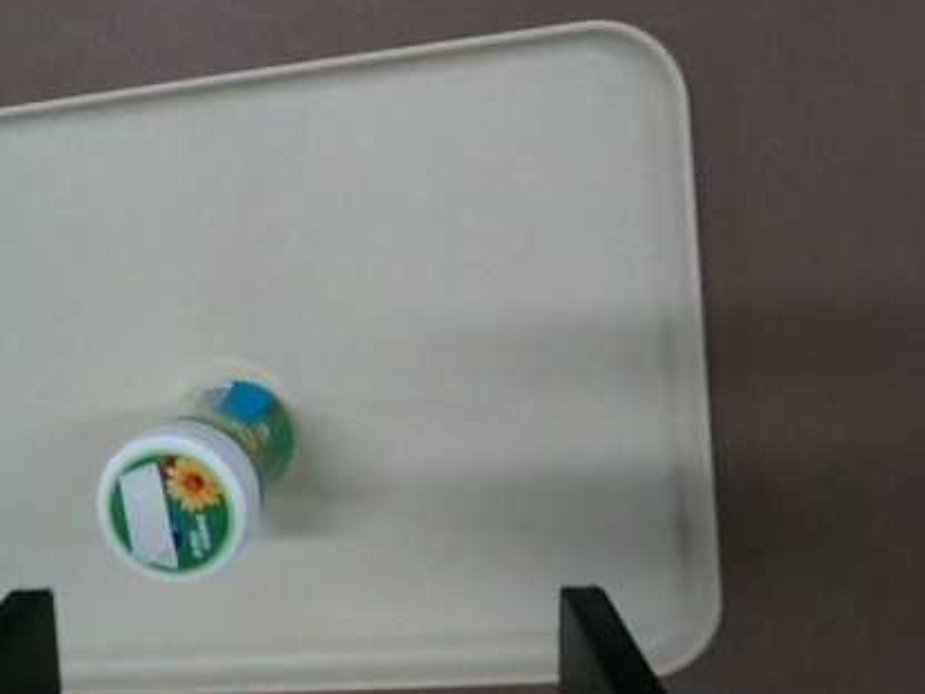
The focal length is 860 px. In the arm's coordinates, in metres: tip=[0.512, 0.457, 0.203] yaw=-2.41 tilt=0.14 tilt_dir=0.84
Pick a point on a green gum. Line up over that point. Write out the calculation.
Green gum: pixel (192, 494)
Where the gripper would land: (415, 354)
Offset right in the image ≈ -0.070 m
Offset up in the image ≈ -0.031 m
Image right, in the arm's axes = (cos(yaw), sin(yaw)) = (cos(-2.41), sin(-2.41)) = (-0.744, -0.668)
Image up, in the arm's axes = (-sin(yaw), cos(yaw)) = (0.668, -0.744)
Move = offset right × image right + offset up × image up = -0.070 × (-0.744, -0.668) + (-0.031) × (0.668, -0.744) = (0.031, 0.070) m
Target = tip + move = (0.512, 0.457) + (0.031, 0.070) = (0.543, 0.527) m
Distance to move = √(0.031² + 0.070²) = 0.077 m
Lined up to begin with (within 0.02 m)? 0.077 ≥ 0.02, so no
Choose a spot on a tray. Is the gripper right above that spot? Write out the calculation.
Tray: pixel (492, 279)
Where the gripper would land: (415, 354)
Offset right in the image ≈ 0.032 m
Offset up in the image ≈ 0.031 m
Image right, in the arm's axes = (cos(yaw), sin(yaw)) = (cos(-2.41), sin(-2.41)) = (-0.744, -0.668)
Image up, in the arm's axes = (-sin(yaw), cos(yaw)) = (0.668, -0.744)
Move = offset right × image right + offset up × image up = 0.032 × (-0.744, -0.668) + 0.031 × (0.668, -0.744) = (-0.003, -0.044) m
Target = tip + move = (0.512, 0.457) + (-0.003, -0.044) = (0.509, 0.413) m
Distance to move = √((-0.003)² + (-0.044)²) = 0.044 m
Lined up (within 0.02 m)? 0.044 ≥ 0.02, so no
